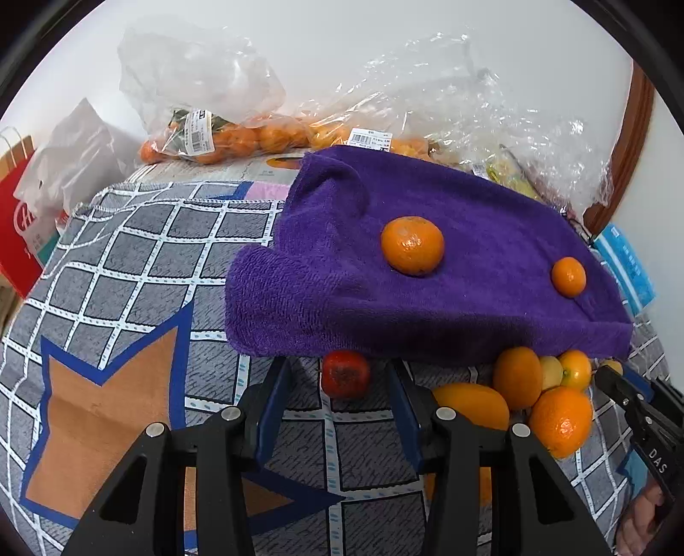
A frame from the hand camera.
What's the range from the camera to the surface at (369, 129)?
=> 11.5 inches
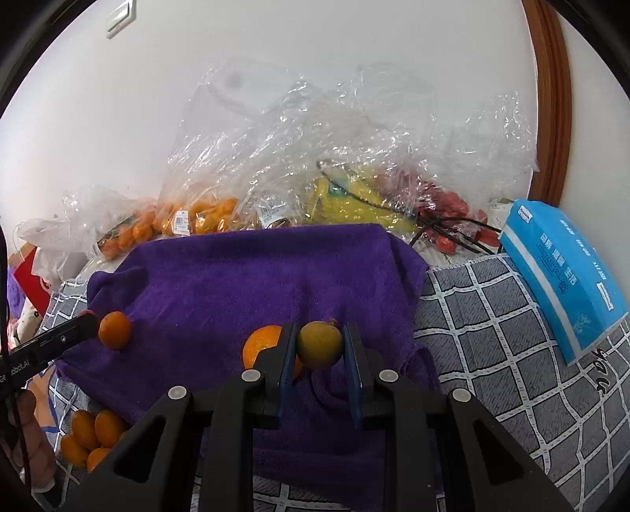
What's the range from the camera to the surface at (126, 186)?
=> 15.1 inches
